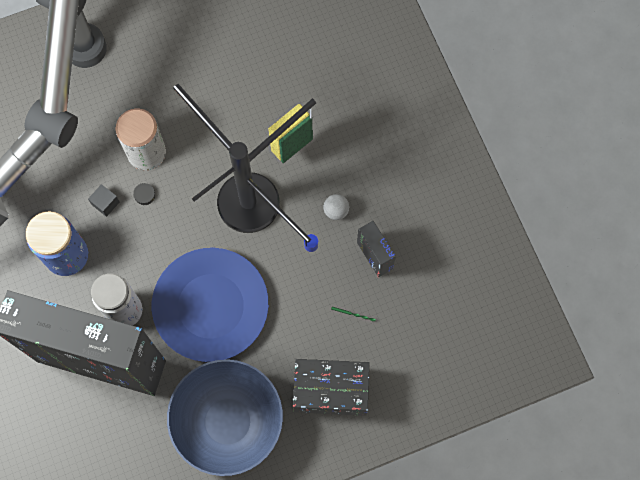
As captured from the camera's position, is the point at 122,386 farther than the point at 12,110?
No

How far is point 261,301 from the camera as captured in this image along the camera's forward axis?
1.865 metres

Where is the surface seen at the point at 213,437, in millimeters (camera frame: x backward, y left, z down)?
(-1819, 169, 313)

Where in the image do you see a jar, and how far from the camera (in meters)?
(116, 299), 1.737 meters

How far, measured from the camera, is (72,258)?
1823mm

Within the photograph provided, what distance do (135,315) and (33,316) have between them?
0.254 meters

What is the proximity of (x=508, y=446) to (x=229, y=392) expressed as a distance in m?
0.957

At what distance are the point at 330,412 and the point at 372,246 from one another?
0.889 feet

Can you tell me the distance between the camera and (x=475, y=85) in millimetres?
2809

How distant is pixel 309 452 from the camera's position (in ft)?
5.959

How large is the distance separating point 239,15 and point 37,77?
14.48 inches

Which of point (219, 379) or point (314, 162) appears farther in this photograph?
point (314, 162)

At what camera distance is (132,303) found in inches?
70.16

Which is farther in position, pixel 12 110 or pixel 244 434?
pixel 12 110

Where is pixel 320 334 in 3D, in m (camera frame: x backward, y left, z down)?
(-1.868, -0.001, 0.154)

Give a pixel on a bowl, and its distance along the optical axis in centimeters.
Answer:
[224, 417], 182.7 centimeters

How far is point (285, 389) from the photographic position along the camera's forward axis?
1.843 meters

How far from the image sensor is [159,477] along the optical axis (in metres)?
1.806

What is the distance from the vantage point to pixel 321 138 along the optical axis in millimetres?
1959
